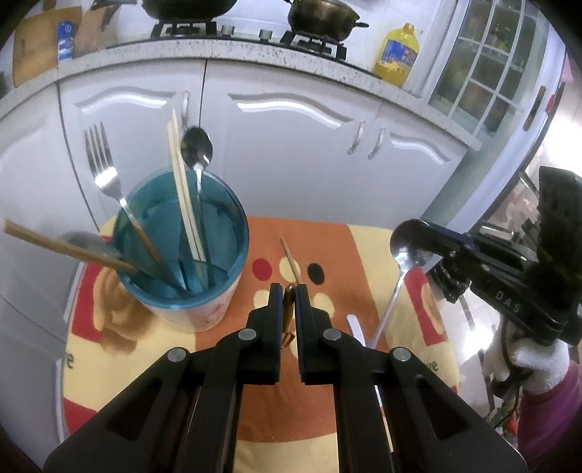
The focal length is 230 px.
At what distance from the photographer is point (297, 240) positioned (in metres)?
0.367

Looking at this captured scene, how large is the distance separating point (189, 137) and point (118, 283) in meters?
0.215

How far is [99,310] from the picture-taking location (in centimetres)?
19.9

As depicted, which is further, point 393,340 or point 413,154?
point 413,154

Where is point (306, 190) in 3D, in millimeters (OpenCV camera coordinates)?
(47, -143, 699)

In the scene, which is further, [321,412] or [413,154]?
[413,154]

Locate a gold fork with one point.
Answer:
(288,337)

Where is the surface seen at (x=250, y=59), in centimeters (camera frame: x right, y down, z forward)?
(-8.1, -36.6, 35.9)

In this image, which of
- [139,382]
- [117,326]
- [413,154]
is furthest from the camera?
[413,154]

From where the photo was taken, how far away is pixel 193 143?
0.552ft

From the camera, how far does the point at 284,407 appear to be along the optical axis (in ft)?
0.652

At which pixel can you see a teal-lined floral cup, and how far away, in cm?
(202, 310), 15.7 cm

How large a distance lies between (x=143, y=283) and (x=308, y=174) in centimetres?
56.6

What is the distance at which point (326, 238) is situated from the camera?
1.267 feet

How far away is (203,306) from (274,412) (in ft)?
0.503

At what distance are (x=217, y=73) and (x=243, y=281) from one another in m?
0.445

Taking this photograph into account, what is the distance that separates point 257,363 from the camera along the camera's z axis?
6.9 centimetres

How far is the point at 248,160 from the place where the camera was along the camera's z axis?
23.08 inches

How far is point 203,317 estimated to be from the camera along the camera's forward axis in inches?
6.95

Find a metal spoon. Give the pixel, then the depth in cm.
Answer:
[406, 246], 17.1 cm
